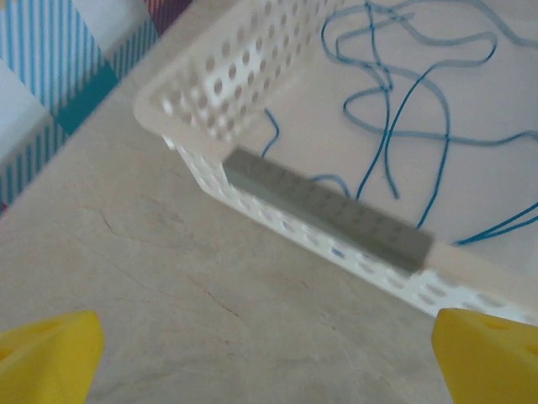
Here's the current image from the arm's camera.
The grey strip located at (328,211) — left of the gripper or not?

No.

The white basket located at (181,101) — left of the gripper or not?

Yes.

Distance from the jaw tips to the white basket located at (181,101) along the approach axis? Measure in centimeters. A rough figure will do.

Looks like 12 cm.

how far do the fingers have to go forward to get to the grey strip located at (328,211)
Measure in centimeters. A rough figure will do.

Close to 3 cm.

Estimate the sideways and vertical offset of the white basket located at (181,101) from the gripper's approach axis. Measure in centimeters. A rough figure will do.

It's 5 cm left and 4 cm up in the gripper's frame.

